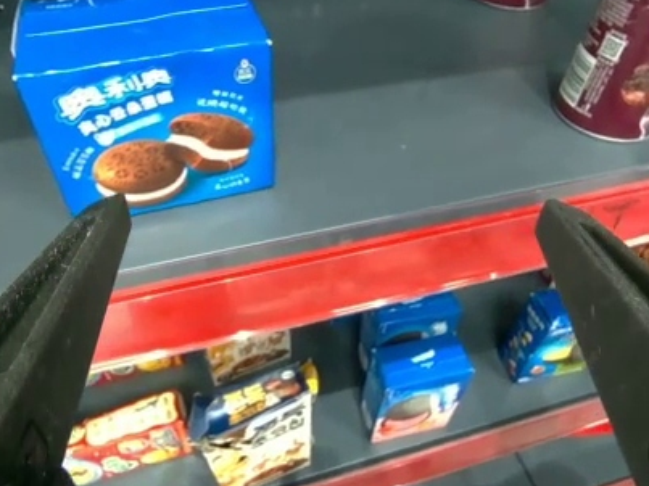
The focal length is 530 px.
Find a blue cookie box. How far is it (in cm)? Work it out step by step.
Pixel: (153, 50)
Opposite edges: (27, 109), (271, 85)
Size in the image = √((271 - 27)² + (109 - 85)²) = 245 px
Actual size ≈ 10.8 cm
Distance from the camera = focal length × actual size / size in the image = 530 × 10.8 / 245 = 23.4 cm
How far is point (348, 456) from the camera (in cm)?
60.4
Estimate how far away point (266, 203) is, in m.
0.290
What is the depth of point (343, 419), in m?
0.630
